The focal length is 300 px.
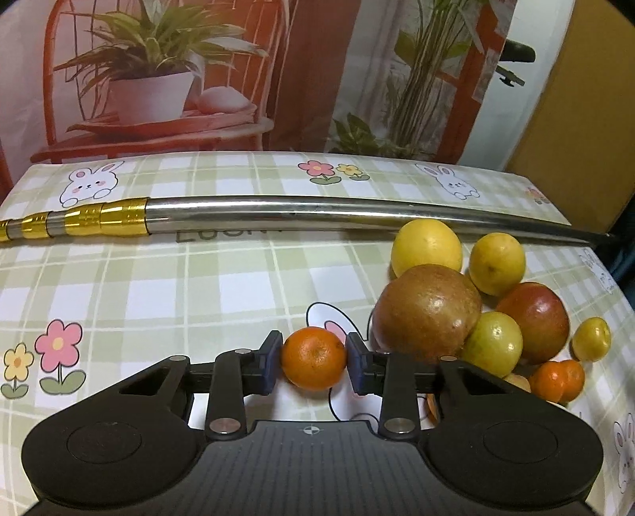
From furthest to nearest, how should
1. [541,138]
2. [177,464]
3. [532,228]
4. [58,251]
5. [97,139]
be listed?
[541,138], [97,139], [532,228], [58,251], [177,464]

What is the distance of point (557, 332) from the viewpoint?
151 millimetres

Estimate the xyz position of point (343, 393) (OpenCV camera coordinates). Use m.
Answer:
(0.017, 0.071, 0.155)

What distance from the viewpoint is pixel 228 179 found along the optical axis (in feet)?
0.894

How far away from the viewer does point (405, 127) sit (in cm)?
55.5

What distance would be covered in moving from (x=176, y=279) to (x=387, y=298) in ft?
0.445

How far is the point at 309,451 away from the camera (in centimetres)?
5.2

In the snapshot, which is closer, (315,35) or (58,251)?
(58,251)

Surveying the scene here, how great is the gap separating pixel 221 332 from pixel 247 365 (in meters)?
0.070

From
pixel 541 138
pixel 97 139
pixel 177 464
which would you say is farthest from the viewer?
pixel 541 138

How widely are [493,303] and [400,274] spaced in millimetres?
102

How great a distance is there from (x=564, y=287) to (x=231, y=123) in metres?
0.552

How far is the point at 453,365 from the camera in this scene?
8.7 centimetres

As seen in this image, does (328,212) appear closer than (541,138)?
Yes

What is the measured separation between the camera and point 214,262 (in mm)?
201

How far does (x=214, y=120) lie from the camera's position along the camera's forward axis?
0.430 m

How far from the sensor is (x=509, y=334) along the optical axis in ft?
0.494

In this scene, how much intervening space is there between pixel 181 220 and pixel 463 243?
0.256m

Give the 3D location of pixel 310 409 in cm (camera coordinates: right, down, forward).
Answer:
(-0.1, 7.6, 14.6)

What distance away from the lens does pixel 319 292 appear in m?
0.200

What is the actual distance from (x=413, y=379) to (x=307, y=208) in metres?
0.165

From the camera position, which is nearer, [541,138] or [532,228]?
[532,228]

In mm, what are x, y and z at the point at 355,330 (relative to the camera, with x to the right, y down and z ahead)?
(27, 40, 185)
